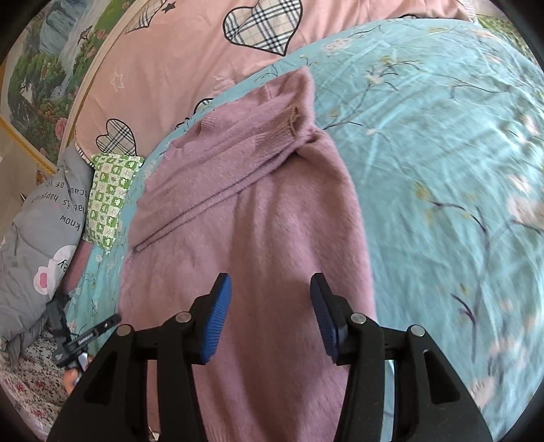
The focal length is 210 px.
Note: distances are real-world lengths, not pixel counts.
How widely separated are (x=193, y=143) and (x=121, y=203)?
1.359 feet

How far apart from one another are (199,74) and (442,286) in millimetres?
588

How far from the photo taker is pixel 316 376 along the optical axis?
0.321ft

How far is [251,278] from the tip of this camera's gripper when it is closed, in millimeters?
52

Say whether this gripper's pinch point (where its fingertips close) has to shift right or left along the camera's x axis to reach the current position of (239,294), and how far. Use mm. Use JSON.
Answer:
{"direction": "left", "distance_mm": 29}

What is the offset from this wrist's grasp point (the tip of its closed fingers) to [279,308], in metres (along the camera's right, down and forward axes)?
(0.006, 0.023, 0.010)

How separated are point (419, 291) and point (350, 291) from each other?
0.04 metres

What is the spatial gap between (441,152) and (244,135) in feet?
0.83

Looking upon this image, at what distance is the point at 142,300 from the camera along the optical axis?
0.922 feet

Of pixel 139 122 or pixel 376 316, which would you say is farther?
pixel 139 122

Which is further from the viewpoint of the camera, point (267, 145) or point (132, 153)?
point (132, 153)

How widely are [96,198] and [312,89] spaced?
2.556 ft

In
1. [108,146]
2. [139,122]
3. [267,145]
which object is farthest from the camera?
[108,146]

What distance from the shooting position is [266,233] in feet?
0.61

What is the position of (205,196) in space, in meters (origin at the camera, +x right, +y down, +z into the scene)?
(-0.091, -0.039, 0.284)

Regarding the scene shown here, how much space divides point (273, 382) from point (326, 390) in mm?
39

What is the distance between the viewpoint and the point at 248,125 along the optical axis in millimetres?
300

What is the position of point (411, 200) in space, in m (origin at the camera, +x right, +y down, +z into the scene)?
(0.103, -0.017, 0.127)

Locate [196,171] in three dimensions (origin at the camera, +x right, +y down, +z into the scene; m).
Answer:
(-0.113, -0.082, 0.304)

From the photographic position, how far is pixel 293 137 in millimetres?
222

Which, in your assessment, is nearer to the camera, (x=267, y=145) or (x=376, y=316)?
(x=376, y=316)

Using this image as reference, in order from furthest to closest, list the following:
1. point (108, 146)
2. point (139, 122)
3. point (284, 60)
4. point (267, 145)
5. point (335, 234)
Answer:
1. point (108, 146)
2. point (139, 122)
3. point (284, 60)
4. point (267, 145)
5. point (335, 234)

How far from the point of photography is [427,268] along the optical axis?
0.10 metres

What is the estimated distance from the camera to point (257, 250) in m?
0.18

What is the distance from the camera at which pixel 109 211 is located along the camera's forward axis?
0.57m

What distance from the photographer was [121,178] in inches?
23.11

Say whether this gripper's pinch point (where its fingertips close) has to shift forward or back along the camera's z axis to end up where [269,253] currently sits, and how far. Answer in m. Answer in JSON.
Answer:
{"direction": "forward", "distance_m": 0.039}
